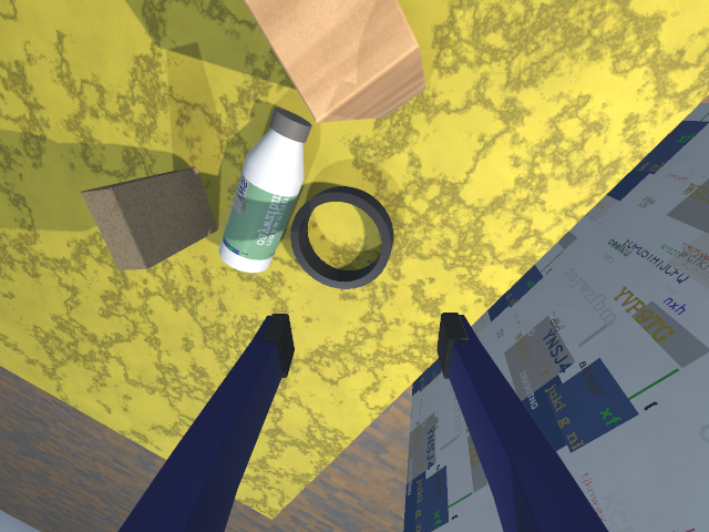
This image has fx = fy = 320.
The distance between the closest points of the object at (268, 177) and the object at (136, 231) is 2.1 centimeters.
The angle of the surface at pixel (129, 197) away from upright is 0°.
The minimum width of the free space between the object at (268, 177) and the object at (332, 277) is 0.5 centimeters.
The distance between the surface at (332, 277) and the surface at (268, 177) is 10.9 centimeters.
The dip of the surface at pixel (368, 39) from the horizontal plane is 0°.
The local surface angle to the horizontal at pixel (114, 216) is 0°.
